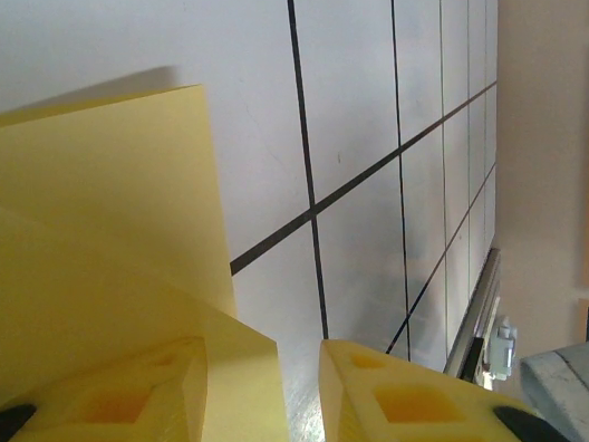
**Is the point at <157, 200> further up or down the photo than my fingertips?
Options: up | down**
up

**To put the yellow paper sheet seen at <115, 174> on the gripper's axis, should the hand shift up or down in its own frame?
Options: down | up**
up

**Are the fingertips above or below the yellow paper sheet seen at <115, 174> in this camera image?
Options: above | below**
below

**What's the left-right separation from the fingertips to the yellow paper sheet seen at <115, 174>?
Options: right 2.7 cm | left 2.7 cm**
left 2.7 cm

